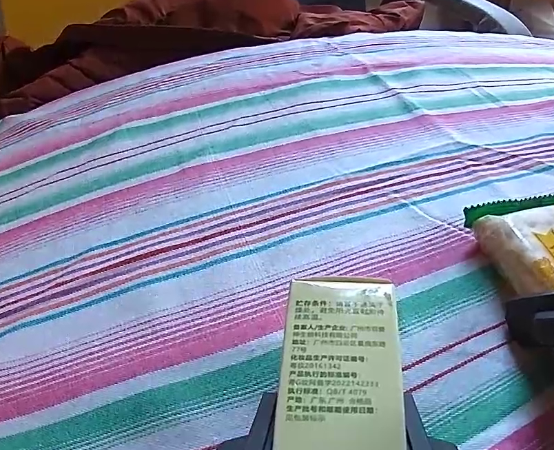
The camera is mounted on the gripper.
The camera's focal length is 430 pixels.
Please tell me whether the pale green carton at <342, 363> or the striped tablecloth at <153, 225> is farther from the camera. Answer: The striped tablecloth is the farther one.
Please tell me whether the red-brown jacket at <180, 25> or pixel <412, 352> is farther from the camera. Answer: The red-brown jacket at <180, 25> is the farther one.
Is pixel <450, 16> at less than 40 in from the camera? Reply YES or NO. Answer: YES
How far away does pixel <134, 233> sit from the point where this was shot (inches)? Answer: It's 7.4 in away.
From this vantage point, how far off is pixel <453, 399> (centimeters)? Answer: Estimated at 12.0 cm.
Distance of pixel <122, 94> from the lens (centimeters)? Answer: It's 30.4 cm away.
